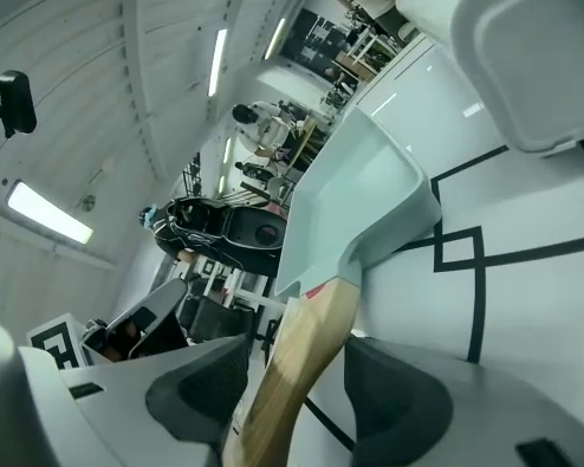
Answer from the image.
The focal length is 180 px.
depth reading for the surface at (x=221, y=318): 1.91 meters
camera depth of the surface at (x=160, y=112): 2.24 meters
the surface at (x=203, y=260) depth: 2.84 meters
